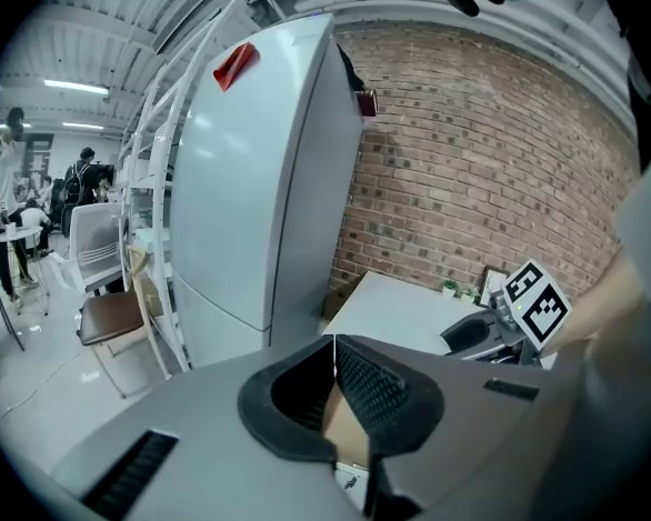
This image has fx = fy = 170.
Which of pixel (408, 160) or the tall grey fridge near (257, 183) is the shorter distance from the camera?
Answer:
The tall grey fridge near (257, 183)
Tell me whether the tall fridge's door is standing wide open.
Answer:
No, the fridge's door is closed.
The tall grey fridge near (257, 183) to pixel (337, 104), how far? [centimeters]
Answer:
37.1 centimeters
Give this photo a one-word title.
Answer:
Workshop
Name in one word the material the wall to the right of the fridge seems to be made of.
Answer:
Brick
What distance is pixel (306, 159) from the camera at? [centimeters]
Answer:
36.4 centimeters
